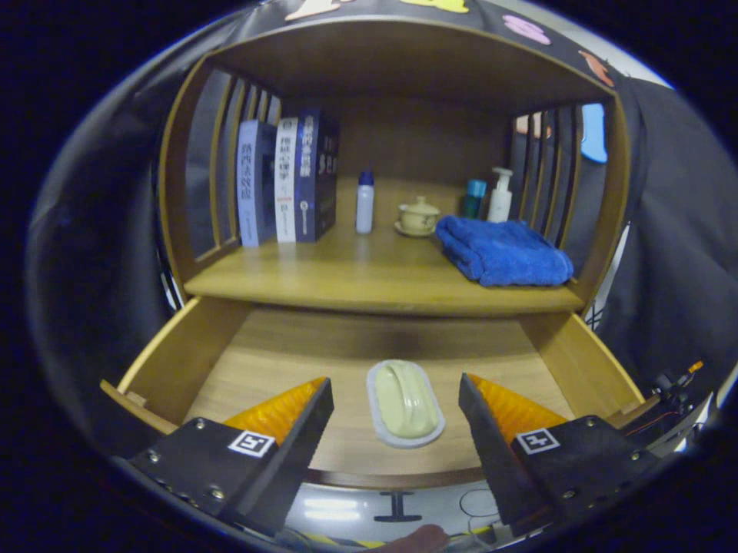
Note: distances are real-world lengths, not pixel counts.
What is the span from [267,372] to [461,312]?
9.81 inches

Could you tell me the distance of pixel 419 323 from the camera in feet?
1.276

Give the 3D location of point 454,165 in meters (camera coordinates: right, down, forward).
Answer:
(0.182, -0.287, 0.487)

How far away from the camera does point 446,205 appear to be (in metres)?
0.530

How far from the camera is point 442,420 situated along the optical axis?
0.722 ft

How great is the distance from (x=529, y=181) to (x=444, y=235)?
263mm

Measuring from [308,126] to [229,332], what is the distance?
1.233 feet

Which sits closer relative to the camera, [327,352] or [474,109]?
[327,352]

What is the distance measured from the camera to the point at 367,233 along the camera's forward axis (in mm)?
464

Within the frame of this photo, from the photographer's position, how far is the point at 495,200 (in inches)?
17.84

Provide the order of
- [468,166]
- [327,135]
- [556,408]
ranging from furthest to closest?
[468,166]
[327,135]
[556,408]

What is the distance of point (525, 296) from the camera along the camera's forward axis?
26.2 centimetres

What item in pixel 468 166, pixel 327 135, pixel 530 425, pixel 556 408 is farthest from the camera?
pixel 468 166

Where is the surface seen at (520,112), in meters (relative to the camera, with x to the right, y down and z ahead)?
(0.319, -0.436, 0.368)

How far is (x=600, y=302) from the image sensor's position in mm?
819

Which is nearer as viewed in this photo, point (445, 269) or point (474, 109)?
point (445, 269)

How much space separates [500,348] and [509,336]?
39mm

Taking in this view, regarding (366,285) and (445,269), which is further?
(445,269)

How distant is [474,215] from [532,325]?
10.79 inches

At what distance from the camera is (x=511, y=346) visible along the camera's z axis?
1.095 ft

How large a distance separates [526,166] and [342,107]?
41.7cm

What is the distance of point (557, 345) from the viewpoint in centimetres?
27.1

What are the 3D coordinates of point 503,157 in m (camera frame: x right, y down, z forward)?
(0.304, -0.332, 0.470)
